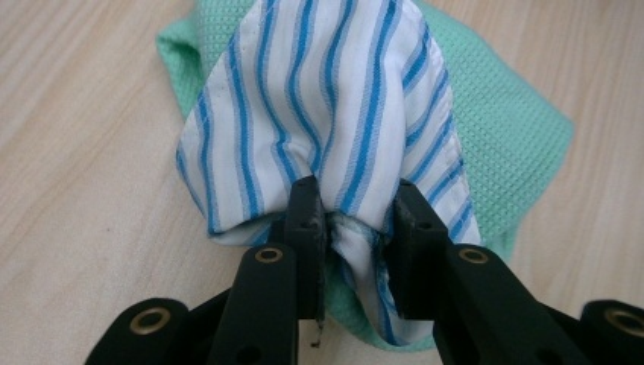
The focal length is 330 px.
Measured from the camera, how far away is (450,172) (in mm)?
96

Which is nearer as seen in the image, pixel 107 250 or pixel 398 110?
pixel 398 110

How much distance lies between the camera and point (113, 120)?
0.435ft

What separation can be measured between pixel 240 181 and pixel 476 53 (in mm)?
116

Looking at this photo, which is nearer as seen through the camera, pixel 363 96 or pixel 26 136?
pixel 363 96

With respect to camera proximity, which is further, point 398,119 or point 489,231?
point 489,231

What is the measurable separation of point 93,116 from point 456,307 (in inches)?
5.74

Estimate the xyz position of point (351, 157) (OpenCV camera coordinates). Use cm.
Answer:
(0.8, -0.6, 8.4)

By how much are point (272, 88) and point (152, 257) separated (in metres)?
0.079

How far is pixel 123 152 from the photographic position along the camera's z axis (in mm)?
130

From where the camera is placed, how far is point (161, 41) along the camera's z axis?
13.8cm

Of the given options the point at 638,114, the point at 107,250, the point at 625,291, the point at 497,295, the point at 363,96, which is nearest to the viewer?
the point at 497,295

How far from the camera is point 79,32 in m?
0.139

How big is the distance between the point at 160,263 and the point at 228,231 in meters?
0.043

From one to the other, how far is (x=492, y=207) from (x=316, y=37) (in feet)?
0.309

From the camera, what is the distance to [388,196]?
3.35 inches

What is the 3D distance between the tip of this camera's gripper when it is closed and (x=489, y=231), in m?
0.059

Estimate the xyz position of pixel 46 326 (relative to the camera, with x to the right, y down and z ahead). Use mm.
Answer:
(-96, 50, 114)

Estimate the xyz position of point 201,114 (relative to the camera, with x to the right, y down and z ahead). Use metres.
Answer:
(-0.037, -0.021, 0.101)

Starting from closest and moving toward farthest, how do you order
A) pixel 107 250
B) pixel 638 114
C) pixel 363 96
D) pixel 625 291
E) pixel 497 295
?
pixel 497 295
pixel 363 96
pixel 107 250
pixel 625 291
pixel 638 114

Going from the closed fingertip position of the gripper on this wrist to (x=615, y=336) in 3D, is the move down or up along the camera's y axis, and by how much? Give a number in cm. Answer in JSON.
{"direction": "down", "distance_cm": 1.9}

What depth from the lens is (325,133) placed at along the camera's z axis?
0.305 ft

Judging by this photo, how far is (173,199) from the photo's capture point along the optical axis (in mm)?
129

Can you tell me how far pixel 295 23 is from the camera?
91 mm

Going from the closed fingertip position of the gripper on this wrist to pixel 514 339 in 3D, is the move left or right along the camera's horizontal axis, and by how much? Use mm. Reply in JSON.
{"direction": "right", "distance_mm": 18}

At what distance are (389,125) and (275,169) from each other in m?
0.035

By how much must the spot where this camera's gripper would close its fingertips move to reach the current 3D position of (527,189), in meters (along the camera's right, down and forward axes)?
(0.073, -0.004, 0.020)
